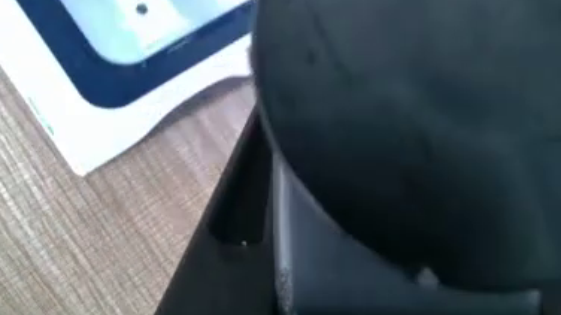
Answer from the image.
point (6, 169) range from camera (metres) = 0.208
point (185, 45) depth from viewpoint (metres) = 0.167
depth of point (169, 263) (metres) = 0.218
point (157, 259) / point (12, 197) distance (metres) = 0.062
depth offset point (12, 197) relative to point (57, 88) (metres) = 0.047
